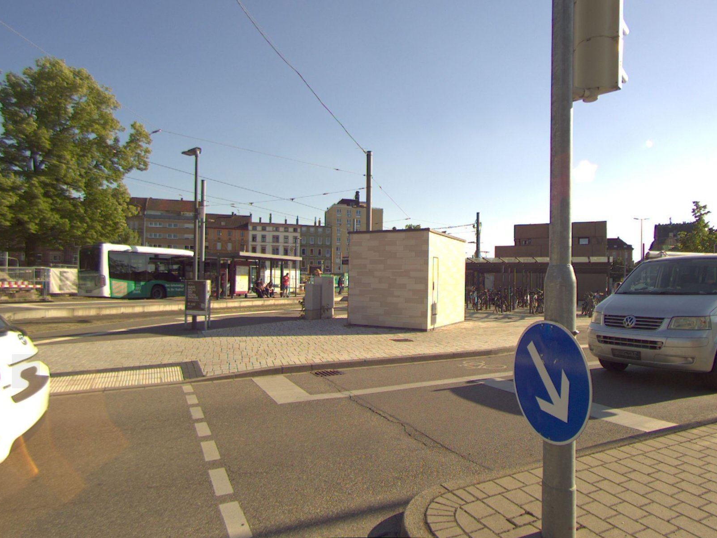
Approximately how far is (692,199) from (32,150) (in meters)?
52.5

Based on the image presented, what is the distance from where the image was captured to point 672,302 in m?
6.24

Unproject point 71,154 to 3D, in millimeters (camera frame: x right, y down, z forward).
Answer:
(-25491, -9798, 40605)

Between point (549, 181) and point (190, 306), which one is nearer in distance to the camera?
point (549, 181)

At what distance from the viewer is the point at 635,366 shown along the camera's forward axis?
6.93 meters

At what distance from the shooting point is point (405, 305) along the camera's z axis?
1296cm

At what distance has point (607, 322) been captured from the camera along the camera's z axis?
22.8ft

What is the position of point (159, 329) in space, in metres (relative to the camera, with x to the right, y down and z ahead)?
(-4.86, 1.43, 11.03)

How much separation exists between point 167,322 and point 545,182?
11.9 metres

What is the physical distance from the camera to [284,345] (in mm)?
9119

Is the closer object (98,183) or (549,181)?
(549,181)

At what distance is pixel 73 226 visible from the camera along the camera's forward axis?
128 ft

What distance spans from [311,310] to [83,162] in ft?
118

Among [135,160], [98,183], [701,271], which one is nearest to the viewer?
[701,271]

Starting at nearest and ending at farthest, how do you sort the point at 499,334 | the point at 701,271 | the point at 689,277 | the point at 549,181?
the point at 549,181 → the point at 689,277 → the point at 701,271 → the point at 499,334

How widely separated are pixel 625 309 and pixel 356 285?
8252mm

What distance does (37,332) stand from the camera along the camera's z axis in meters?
3.30

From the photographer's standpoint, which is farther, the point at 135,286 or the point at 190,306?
the point at 135,286

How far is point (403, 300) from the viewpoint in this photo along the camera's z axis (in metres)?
13.0

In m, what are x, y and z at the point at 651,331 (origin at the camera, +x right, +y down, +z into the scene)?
(4.30, 0.88, 6.27)

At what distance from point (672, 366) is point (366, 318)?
321 inches

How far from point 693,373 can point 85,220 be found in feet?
147

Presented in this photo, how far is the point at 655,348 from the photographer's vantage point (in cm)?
621
